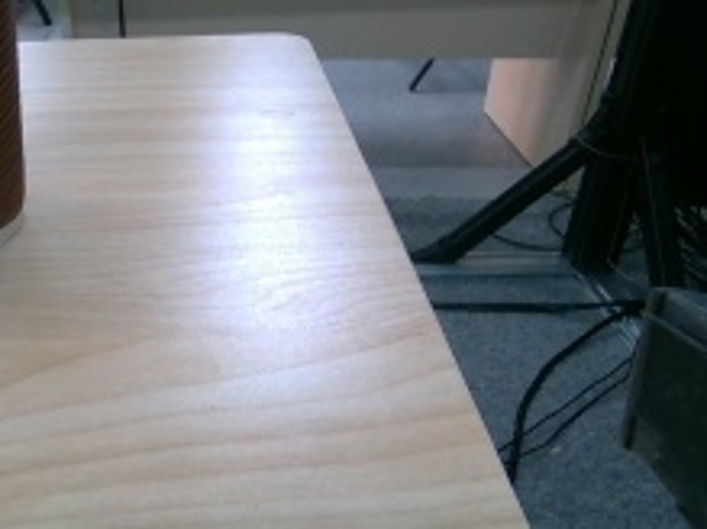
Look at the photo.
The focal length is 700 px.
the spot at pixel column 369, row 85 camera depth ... 244 cm
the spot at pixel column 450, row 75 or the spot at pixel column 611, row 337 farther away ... the spot at pixel column 450, row 75
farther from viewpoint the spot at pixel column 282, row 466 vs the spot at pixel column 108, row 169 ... the spot at pixel column 108, row 169
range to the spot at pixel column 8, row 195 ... 23 cm
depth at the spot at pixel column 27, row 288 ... 22 cm
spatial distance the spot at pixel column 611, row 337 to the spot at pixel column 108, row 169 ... 120 cm
